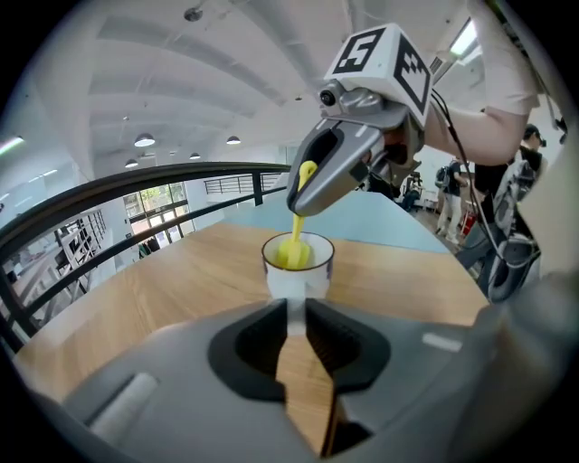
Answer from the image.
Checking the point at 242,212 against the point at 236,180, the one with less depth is the point at 242,212.
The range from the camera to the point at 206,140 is 560cm.
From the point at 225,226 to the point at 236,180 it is 704cm.
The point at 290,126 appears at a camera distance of 458cm.
